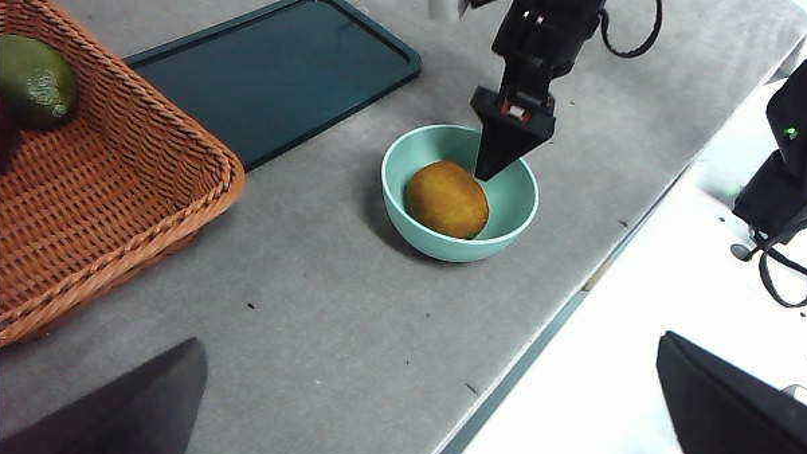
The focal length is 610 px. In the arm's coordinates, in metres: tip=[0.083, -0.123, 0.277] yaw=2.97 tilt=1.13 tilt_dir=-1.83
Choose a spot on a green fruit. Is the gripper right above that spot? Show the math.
Green fruit: pixel (34, 79)
Where the gripper would land: below the picture
Error right in the picture ≈ -0.252 m
Error up in the picture ≈ 0.295 m
Picture right, in the arm's axes = (cos(yaw), sin(yaw)) = (cos(2.97), sin(2.97)) = (-0.985, 0.171)
Picture up, in the arm's axes = (-sin(yaw), cos(yaw)) = (-0.171, -0.985)
Move = error right × picture right + error up × picture up = -0.252 × (-0.985, 0.171) + 0.295 × (-0.171, -0.985) = (0.198, -0.334) m
Target = tip + move = (0.083, -0.123) + (0.198, -0.334) = (0.281, -0.457) m
Distance to move = √(0.198² + (-0.334)²) = 0.388 m
Lined up (within 0.02 m)? 0.388 ≥ 0.02, so no
